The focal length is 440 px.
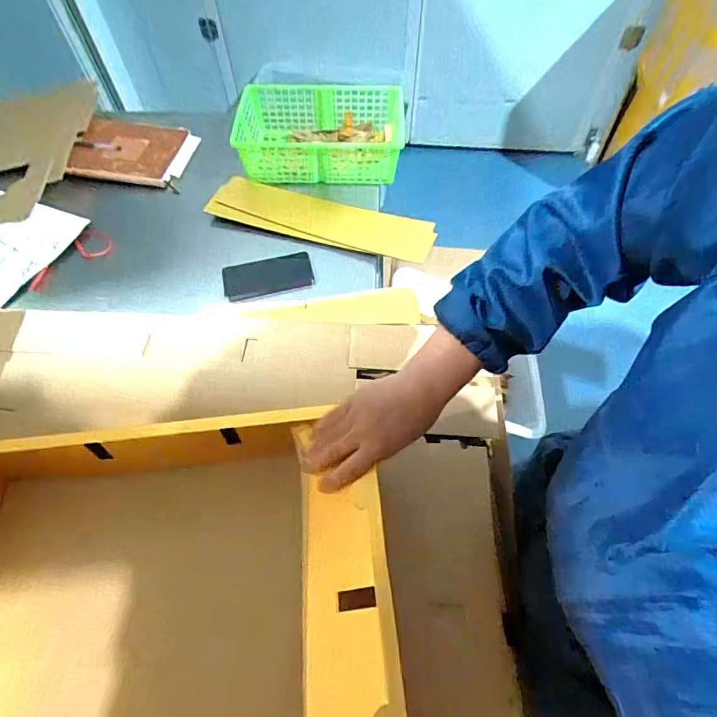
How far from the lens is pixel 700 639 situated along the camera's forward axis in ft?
0.594

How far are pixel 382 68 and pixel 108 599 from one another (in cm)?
190.1

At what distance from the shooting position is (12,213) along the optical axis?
0.854 meters

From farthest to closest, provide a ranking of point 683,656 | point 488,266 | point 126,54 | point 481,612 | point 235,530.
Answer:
point 126,54 → point 235,530 → point 481,612 → point 488,266 → point 683,656

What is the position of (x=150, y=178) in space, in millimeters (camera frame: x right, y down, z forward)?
(-427, -369, 905)

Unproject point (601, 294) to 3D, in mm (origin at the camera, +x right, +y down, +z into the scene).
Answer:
(207, -55, 376)

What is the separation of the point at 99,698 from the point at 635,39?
228.6 cm

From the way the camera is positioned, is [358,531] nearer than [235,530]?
Yes

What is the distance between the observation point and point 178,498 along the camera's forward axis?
56.5cm

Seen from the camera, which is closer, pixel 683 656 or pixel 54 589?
pixel 683 656

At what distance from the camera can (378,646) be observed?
37.8 centimetres

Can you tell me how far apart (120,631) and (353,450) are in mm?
330

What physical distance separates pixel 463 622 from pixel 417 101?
6.380 feet

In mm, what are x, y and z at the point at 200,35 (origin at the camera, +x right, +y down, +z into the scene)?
(-605, -1240, 1696)

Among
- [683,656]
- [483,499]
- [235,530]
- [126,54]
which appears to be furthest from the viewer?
[126,54]

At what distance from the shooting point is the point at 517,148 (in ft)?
6.438

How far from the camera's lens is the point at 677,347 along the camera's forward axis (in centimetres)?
22.5

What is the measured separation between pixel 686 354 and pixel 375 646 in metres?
0.330

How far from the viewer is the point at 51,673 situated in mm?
449

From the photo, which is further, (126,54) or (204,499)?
(126,54)

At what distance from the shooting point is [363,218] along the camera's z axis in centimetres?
88.8

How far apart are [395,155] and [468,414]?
1.841ft

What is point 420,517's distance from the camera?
492 mm
